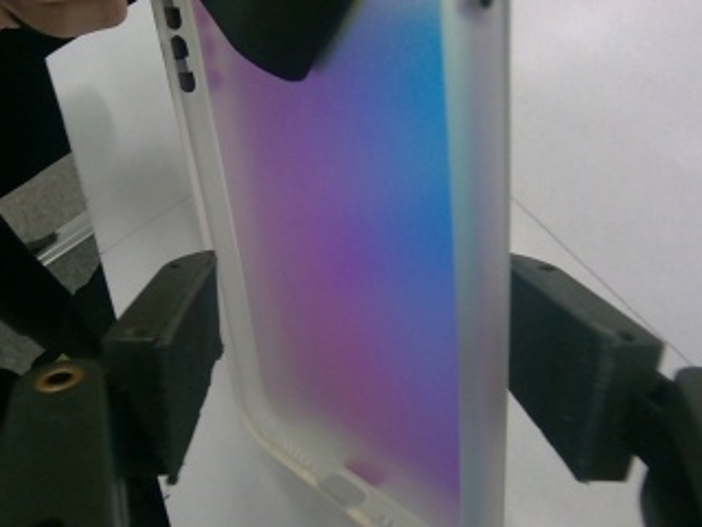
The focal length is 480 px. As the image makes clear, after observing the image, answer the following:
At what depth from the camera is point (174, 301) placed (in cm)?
8.2

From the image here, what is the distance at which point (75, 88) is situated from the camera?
0.37 meters

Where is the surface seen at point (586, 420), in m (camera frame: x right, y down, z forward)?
(0.034, 0.023, 0.073)

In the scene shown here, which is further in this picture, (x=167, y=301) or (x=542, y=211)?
(x=542, y=211)

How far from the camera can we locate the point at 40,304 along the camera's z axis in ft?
1.37

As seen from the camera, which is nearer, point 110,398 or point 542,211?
point 110,398

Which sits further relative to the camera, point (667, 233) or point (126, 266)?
point (126, 266)

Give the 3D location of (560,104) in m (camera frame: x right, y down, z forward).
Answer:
(0.102, -0.078, 0.242)

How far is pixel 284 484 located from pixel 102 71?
1.148ft

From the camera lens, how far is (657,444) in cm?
6.7

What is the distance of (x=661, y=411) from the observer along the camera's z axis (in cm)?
6.7

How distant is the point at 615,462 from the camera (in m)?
0.07

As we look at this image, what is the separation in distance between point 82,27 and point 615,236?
0.714 ft

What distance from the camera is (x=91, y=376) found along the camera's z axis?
6.9 centimetres

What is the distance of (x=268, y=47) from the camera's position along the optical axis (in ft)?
0.25

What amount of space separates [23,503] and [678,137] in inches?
10.16

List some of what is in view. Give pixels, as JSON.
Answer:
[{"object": "phone case", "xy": [363, 253]}]

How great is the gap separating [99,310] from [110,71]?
0.628 ft
